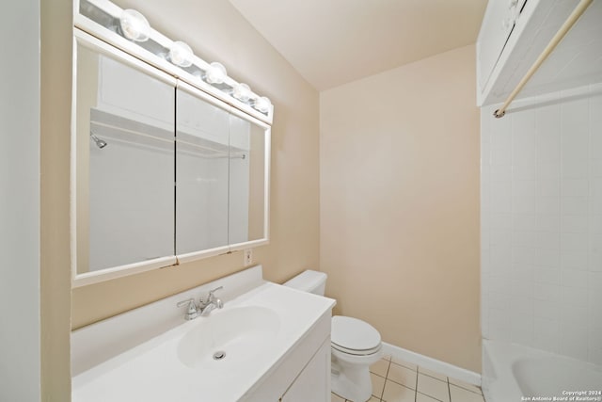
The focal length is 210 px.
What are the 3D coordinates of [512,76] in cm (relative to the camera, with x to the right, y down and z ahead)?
(114, -67, 114)

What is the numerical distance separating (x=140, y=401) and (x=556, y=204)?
2.10 metres

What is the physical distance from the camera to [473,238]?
4.81ft

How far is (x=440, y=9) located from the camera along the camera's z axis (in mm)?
1239

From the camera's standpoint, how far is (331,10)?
1257 mm

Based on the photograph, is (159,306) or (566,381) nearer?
(159,306)

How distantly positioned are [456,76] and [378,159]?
29.7 inches

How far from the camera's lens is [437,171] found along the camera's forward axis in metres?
1.57

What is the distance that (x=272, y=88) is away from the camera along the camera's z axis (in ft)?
4.96

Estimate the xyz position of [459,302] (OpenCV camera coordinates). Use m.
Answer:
(1.12, 0.72, 1.51)

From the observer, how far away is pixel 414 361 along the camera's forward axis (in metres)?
1.64

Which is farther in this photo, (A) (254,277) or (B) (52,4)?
(A) (254,277)

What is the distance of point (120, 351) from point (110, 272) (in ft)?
0.93

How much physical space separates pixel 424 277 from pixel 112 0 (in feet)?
7.33

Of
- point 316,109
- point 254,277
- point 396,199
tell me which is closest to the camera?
point 254,277

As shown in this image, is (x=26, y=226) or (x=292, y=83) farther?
(x=292, y=83)

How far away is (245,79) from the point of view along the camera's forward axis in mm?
1292

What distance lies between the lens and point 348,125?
76.1 inches

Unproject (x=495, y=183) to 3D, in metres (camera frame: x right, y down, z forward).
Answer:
(1.28, -0.12, 1.40)

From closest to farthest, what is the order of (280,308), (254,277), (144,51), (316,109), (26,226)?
1. (26,226)
2. (144,51)
3. (280,308)
4. (254,277)
5. (316,109)

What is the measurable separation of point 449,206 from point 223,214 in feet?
5.04

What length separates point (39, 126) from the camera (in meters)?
0.22

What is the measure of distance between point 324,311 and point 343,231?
3.35 feet
